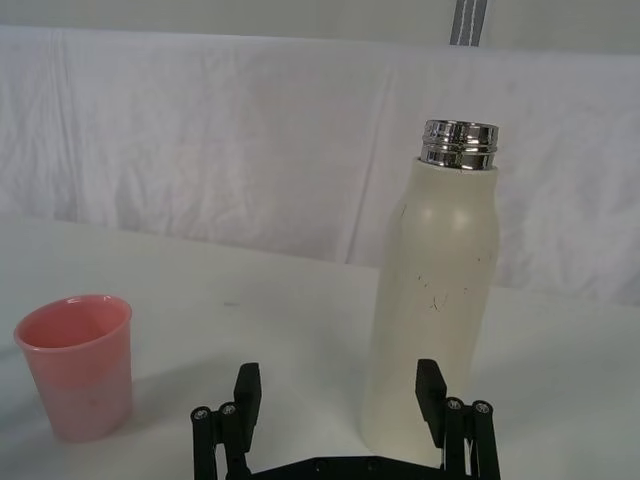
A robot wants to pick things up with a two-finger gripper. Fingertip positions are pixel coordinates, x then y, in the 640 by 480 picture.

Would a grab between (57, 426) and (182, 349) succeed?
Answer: No

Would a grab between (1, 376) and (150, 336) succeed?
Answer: Yes

